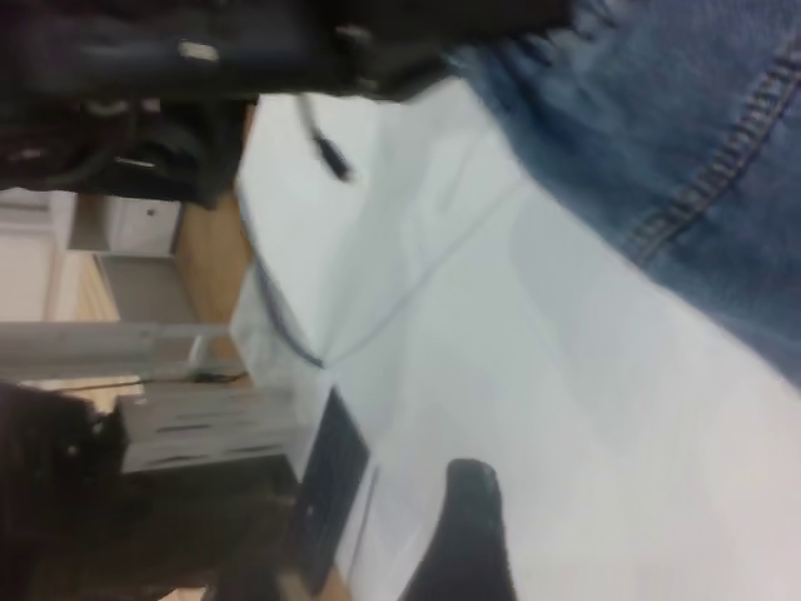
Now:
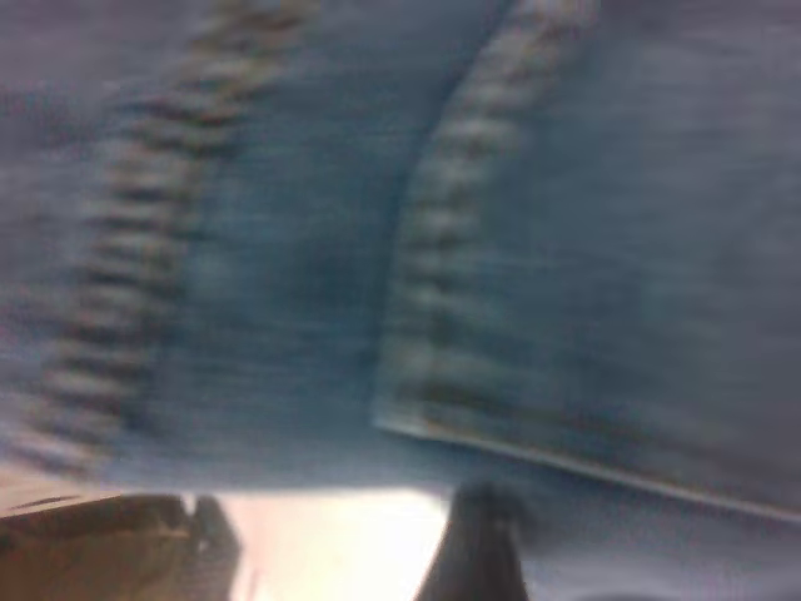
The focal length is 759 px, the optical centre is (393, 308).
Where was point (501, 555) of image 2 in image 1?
on the gripper
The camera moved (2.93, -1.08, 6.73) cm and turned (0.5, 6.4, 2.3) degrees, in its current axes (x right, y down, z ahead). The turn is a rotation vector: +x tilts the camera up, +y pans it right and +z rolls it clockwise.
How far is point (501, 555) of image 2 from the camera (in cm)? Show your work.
Same point in image 1: it moves with the camera, so can't triangulate
Depth ≈ 9.5 cm
